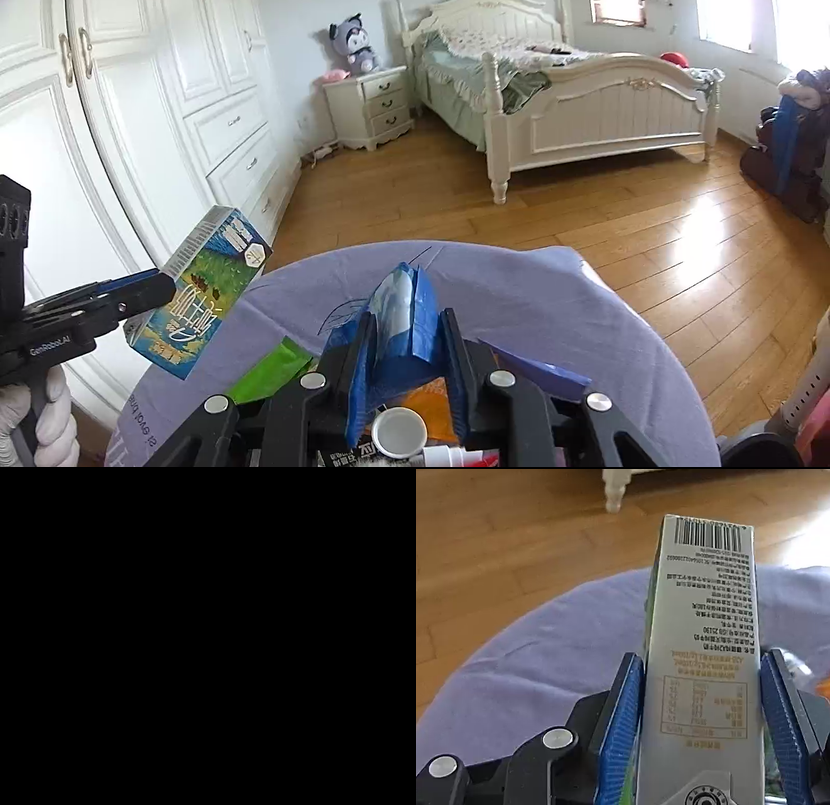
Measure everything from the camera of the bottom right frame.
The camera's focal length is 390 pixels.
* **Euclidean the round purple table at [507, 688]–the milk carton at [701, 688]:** 19 cm
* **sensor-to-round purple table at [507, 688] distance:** 27 cm
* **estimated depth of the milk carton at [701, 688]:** 12 cm
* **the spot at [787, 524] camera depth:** 153 cm
